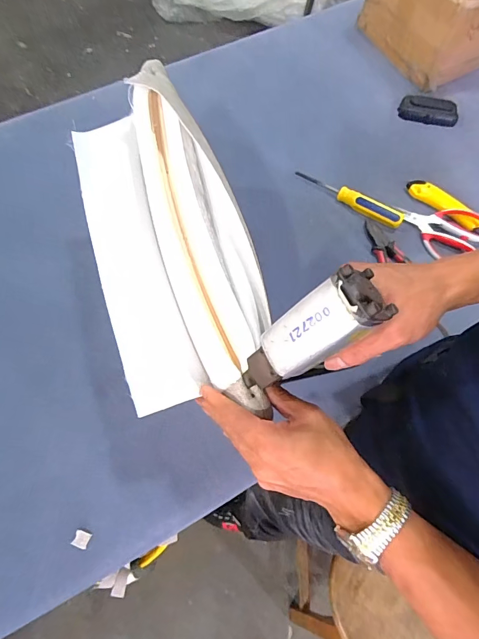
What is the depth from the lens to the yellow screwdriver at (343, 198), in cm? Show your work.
Edges: (295, 173), (403, 222)
Physical size across the view ≈ 20.2 cm
Size in pixels = √((403 - 295)² + (222 - 173)²) = 119 px
Focal length ≈ 380 px
Depth = focal length × physical size / size in pixels = 380 × 20.2 / 119 = 64.5 cm
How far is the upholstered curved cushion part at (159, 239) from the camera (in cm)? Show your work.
Edges: (158, 60), (246, 408)
Physical size across the view ≈ 37.4 cm
Size in pixels = √((246 - 158)² + (408 - 60)²) = 359 px
Depth = focal length × physical size / size in pixels = 380 × 37.4 / 359 = 39.6 cm
